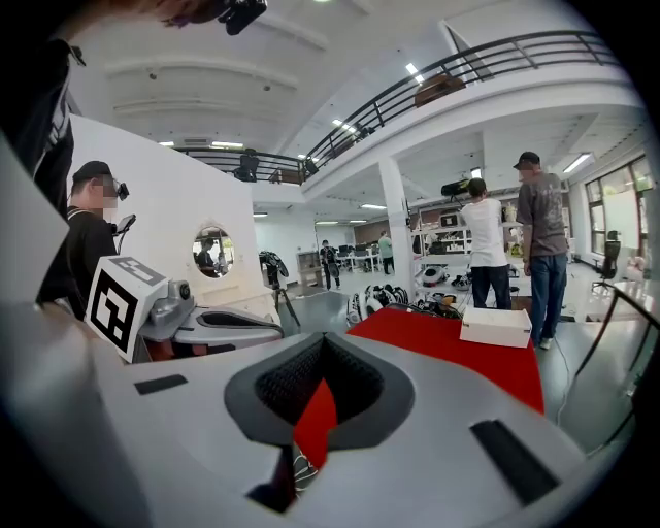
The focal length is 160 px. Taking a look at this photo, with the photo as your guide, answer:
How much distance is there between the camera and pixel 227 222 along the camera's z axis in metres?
1.573

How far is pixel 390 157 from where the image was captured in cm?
201.7

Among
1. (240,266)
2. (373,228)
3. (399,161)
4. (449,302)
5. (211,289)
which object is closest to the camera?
(211,289)

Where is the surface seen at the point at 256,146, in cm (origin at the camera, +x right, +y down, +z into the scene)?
(-297.9, -463.5, 521.6)

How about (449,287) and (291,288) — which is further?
(291,288)

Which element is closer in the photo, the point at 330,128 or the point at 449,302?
the point at 449,302

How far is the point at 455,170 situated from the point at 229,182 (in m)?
4.535

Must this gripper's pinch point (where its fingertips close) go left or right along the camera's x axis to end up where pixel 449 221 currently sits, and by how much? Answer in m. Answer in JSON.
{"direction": "right", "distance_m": 1.656}

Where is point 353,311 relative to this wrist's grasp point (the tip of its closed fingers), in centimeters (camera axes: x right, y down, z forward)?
(33.9, 66.3, 196.9)

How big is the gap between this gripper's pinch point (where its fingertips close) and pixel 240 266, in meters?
1.850

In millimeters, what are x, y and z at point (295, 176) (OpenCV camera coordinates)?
(-992, -2456, 4226)

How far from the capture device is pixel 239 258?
1.656m

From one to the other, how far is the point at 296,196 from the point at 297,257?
6.561ft

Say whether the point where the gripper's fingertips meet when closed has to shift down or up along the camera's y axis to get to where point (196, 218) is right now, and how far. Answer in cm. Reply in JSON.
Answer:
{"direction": "up", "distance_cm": 49.5}

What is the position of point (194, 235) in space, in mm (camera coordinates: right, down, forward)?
(-1396, -254, 1311)

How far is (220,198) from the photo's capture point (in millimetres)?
1515

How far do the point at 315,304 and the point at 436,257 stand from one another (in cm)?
241.5

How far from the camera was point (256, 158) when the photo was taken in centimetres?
332.5

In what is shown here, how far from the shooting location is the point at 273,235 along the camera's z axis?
475.2 centimetres

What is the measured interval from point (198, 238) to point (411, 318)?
196.2 cm

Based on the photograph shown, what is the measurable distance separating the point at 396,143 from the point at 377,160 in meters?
0.386

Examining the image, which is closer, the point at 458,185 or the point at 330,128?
the point at 458,185

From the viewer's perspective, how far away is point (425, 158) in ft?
8.166

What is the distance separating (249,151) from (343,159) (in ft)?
8.288

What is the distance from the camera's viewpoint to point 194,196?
4.245 feet

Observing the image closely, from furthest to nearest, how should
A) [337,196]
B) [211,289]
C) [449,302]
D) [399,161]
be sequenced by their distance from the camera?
[337,196]
[399,161]
[449,302]
[211,289]

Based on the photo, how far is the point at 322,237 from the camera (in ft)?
17.884
